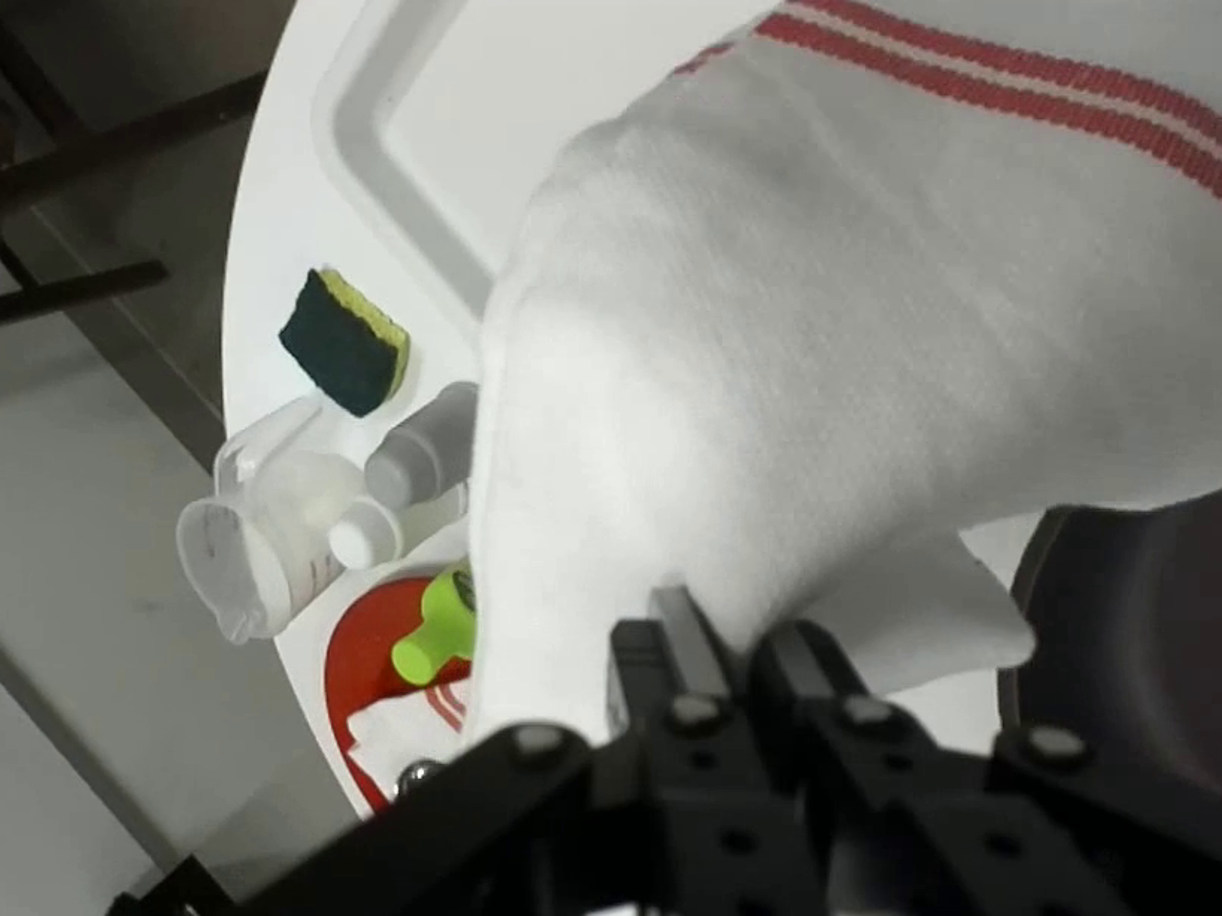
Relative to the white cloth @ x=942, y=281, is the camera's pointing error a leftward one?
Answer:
Yes
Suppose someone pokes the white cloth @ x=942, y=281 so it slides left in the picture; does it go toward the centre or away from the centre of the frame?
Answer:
Toward the centre
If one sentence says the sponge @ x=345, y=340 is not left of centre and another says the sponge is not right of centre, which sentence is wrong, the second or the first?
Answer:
The first
